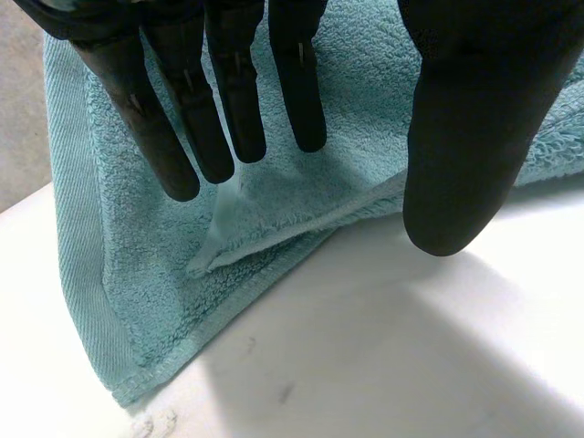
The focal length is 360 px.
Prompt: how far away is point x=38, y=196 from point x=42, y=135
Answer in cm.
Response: About 9.6 cm apart.

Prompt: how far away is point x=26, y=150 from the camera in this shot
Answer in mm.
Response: Maybe 542 mm.

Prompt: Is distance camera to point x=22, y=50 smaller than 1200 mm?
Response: yes

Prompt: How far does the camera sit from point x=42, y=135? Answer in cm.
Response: About 54.5 cm from the camera.

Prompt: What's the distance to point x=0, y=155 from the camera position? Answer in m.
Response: Maybe 0.530 m.

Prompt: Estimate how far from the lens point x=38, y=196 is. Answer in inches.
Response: Estimated at 20.8 in.

